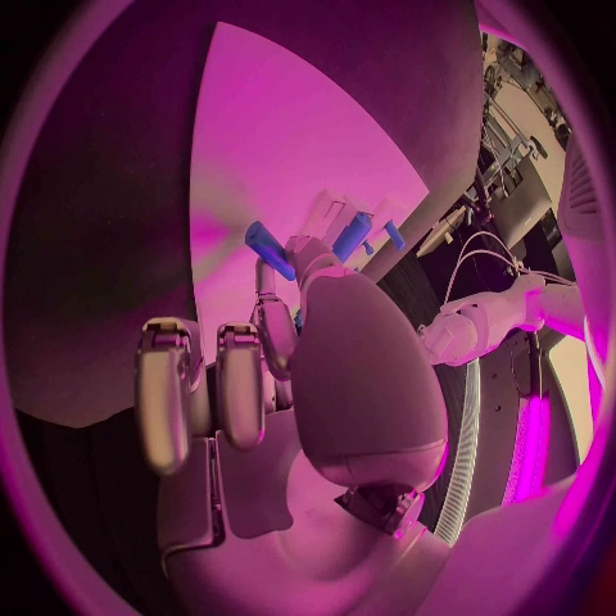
Say the depth of the point at (234, 125).
Roughly 67 millimetres from the viewpoint.
Say the depth of the point at (204, 247).
Roughly 119 millimetres from the viewpoint.
Say the depth of the point at (397, 212).
Roughly 257 millimetres from the viewpoint.
Say the depth of the point at (154, 308).
Roughly 128 millimetres from the viewpoint.
